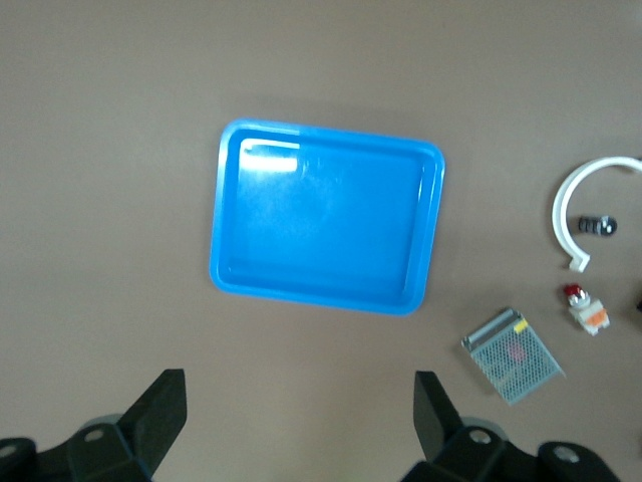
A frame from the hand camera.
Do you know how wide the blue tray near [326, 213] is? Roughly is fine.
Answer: 13 inches.
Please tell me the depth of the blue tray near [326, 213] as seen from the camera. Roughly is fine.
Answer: 24 inches.
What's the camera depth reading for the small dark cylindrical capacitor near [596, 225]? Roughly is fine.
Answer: 22 inches.
